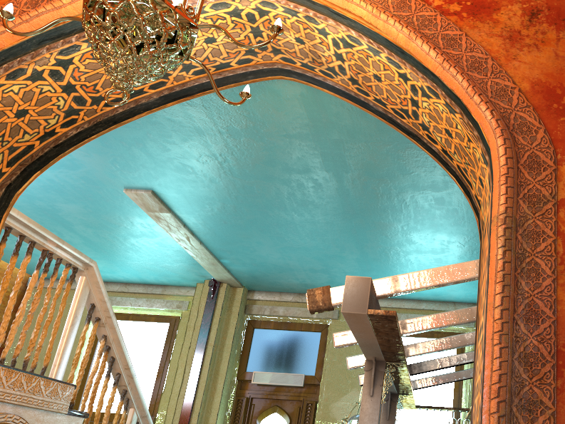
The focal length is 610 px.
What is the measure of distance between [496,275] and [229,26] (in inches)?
113

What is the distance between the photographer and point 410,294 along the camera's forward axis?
10.6m

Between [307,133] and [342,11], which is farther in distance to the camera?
[307,133]

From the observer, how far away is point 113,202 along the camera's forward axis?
342 inches

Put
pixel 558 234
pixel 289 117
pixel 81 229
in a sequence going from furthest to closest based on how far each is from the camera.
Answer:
pixel 81 229, pixel 289 117, pixel 558 234

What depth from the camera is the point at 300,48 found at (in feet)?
15.7

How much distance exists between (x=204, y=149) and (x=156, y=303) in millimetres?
5828

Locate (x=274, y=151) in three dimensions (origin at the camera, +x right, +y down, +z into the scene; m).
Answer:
(-0.07, -0.63, 6.63)

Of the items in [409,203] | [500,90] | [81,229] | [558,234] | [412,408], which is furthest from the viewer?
[81,229]

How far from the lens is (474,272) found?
4324 mm

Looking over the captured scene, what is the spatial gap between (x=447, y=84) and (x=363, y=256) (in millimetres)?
5747

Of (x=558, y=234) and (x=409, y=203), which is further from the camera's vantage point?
(x=409, y=203)

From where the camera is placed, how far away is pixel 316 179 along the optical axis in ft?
23.2

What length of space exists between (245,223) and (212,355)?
10.7 feet

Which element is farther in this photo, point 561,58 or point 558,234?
point 561,58

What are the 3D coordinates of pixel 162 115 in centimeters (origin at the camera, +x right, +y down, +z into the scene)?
(-111, -91, 639)

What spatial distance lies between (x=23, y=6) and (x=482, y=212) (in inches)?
128

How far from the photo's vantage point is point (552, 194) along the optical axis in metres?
3.15

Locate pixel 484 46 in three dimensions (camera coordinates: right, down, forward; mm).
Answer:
(1224, -1044, 3671)

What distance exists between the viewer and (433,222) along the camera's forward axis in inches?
300

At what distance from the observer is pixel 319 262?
9.71 meters

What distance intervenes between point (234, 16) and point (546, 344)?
3.24 metres

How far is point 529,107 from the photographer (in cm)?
341
